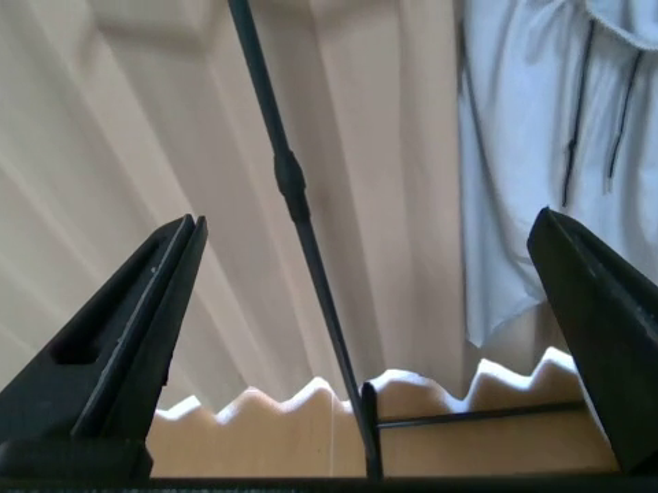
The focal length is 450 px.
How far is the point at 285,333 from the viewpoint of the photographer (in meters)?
1.08

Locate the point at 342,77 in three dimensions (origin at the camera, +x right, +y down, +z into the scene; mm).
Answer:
(19, -259, 679)

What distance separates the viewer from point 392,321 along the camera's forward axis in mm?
1071

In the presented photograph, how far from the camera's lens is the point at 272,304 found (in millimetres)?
1003

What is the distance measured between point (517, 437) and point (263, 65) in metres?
1.02

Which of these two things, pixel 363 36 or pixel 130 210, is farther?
pixel 130 210

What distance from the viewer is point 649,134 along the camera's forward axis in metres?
0.46

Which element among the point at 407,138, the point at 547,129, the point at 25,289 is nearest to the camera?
the point at 547,129

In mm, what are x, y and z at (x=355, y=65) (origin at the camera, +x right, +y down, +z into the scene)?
(39, -269, 657)

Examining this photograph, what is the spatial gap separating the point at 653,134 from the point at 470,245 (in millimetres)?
358

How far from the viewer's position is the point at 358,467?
42.94 inches

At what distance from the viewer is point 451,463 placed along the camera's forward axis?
1.05 metres

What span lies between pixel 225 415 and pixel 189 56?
0.99 m

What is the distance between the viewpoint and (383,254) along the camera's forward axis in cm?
91.7

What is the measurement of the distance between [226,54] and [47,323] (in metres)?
0.78

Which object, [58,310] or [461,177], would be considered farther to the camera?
[58,310]

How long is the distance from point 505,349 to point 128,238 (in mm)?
871

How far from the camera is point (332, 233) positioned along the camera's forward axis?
86.0cm

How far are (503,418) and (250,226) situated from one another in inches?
30.84

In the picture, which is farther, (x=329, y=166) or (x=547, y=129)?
(x=329, y=166)

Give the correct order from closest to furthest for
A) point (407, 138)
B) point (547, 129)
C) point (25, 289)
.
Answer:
1. point (547, 129)
2. point (407, 138)
3. point (25, 289)

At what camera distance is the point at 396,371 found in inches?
48.29

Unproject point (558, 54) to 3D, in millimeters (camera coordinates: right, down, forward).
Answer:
(260, -219, 499)
